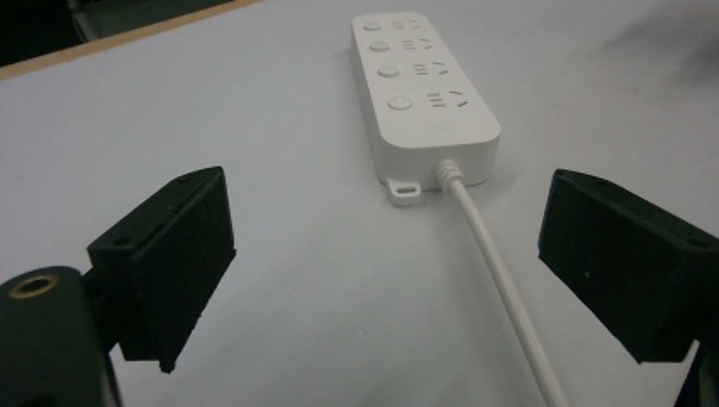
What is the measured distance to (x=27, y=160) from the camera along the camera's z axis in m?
0.252

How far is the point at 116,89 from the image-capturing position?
1.048ft

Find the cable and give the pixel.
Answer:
(501,289)

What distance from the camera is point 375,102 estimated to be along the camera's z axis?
22.7 centimetres

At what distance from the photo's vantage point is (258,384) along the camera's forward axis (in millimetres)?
140

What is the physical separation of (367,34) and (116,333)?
29.0 cm

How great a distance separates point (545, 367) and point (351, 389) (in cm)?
7.0

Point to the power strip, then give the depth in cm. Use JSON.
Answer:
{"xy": [424, 85], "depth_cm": 23.9}

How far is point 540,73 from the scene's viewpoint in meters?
0.310

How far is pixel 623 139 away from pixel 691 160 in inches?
1.47

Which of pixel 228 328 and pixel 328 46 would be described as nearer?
pixel 228 328

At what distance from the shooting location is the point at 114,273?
0.063m

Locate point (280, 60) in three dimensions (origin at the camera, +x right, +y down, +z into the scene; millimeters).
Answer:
(-75, -136, 347)

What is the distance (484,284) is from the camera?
168mm

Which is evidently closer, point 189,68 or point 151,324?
point 151,324

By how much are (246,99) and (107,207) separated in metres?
0.133

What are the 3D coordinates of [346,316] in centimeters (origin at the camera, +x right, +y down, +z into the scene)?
(-0.6, 4.9, 15.9)

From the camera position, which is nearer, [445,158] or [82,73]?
[445,158]

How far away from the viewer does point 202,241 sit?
8.3 centimetres
